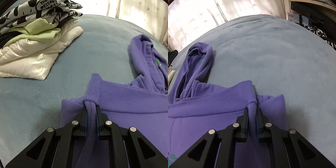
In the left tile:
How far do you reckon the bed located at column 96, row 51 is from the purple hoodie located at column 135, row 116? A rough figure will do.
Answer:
194 mm
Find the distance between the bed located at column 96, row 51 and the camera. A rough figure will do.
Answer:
Roughly 219 mm.
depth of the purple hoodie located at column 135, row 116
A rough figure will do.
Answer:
Approximately 107 mm.
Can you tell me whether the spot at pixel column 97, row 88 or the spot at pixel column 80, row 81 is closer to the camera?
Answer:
The spot at pixel column 97, row 88 is nearer the lens.
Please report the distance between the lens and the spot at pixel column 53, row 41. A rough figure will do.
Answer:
Approximately 152 mm.
